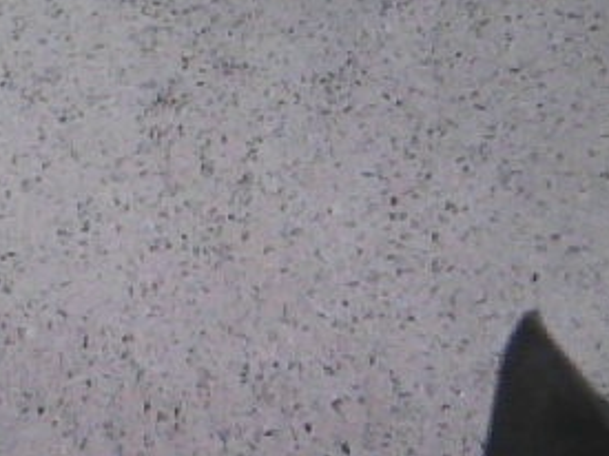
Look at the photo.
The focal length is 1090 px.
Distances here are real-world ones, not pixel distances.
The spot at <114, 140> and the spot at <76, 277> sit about 45mm from each other.
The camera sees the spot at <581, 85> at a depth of 335mm.
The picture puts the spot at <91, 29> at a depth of 330mm.
